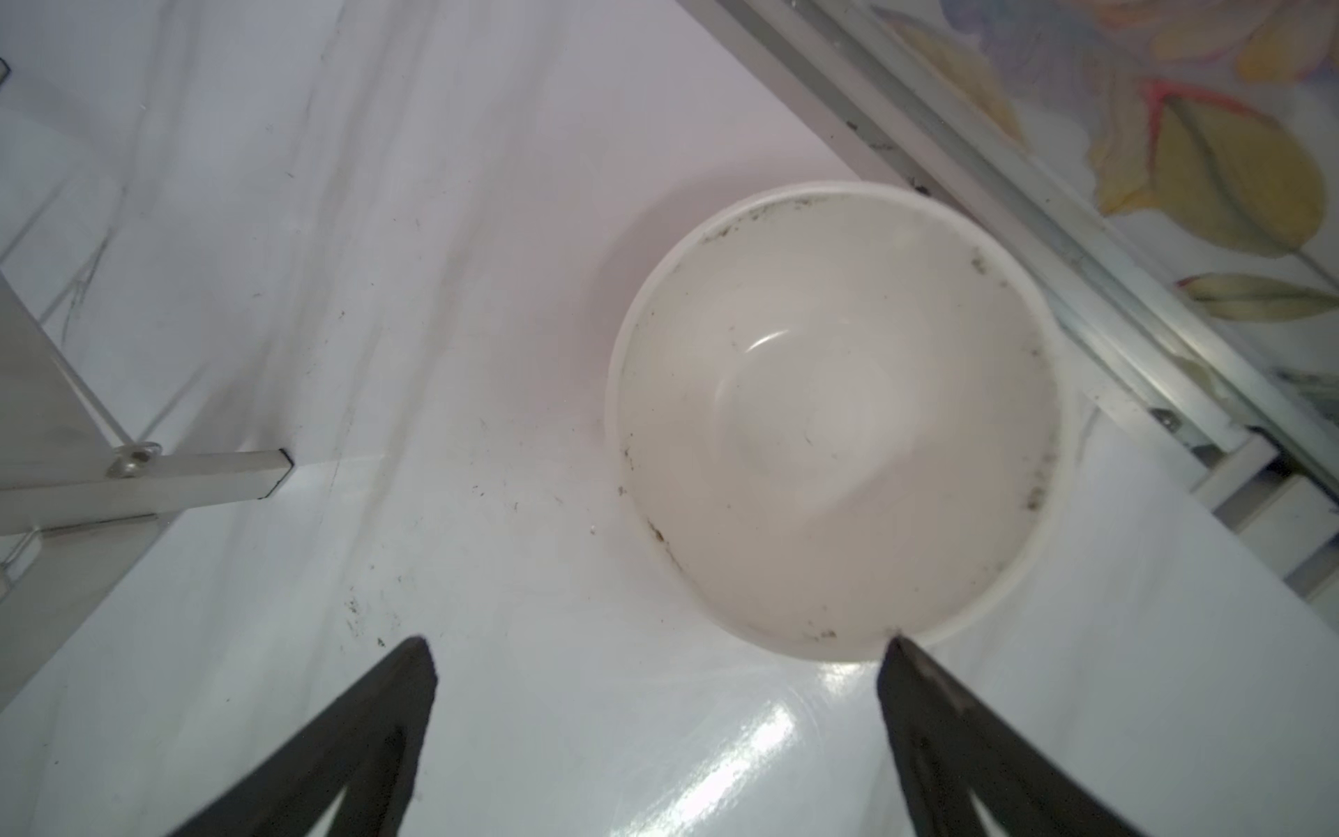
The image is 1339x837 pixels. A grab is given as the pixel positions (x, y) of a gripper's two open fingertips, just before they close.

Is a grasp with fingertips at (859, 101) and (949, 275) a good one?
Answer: No

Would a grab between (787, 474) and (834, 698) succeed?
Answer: Yes

